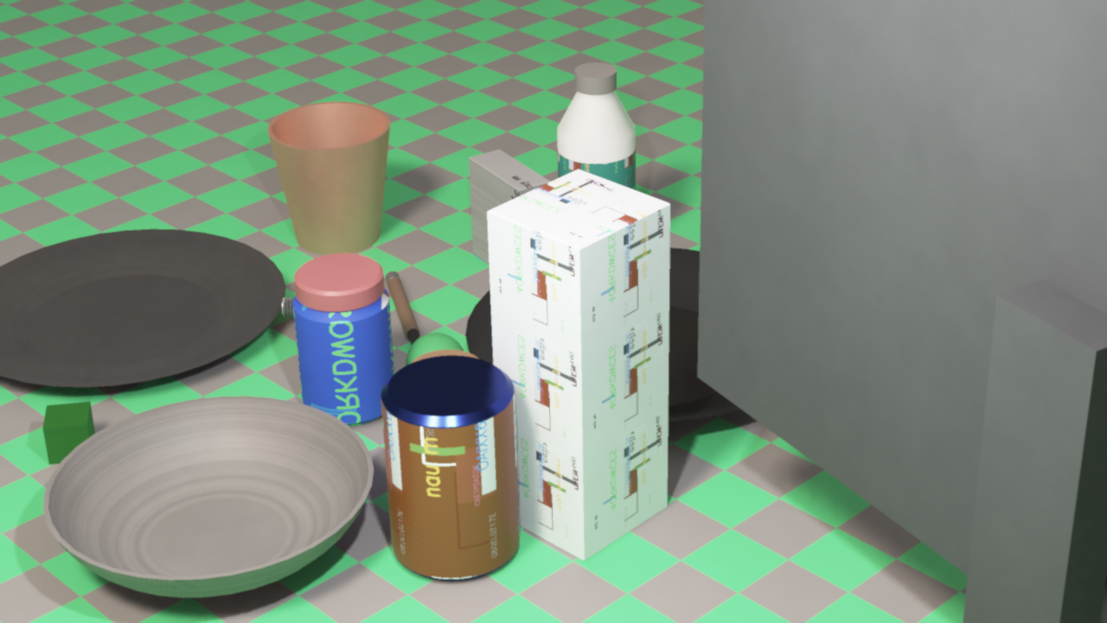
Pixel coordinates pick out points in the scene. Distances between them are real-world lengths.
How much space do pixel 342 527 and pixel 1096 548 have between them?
0.431 m

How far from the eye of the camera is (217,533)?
1.121 meters

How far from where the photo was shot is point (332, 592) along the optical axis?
107.6 centimetres

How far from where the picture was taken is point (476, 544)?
1.068 meters

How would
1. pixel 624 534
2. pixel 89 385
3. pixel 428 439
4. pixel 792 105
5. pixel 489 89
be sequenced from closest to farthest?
pixel 792 105 < pixel 428 439 < pixel 624 534 < pixel 89 385 < pixel 489 89

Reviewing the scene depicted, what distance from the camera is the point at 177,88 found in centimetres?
173.9

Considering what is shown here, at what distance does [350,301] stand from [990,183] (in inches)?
19.27

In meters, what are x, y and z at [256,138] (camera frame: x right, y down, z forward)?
(-0.254, -0.148, 1.636)

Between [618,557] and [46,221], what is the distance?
632mm

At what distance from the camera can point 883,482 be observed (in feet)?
3.059

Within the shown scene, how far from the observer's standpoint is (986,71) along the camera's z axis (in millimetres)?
790

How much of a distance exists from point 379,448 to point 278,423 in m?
0.069

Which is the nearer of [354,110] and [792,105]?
[792,105]

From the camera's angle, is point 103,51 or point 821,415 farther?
point 103,51

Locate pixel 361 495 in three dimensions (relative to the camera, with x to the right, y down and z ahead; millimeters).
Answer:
(-111, 106, 1099)

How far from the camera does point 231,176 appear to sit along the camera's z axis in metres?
1.569

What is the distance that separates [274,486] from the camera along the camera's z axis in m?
1.158
